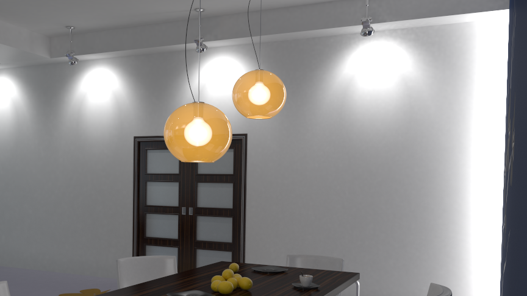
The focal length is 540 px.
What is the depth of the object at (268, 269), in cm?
395.0
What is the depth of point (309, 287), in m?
3.327
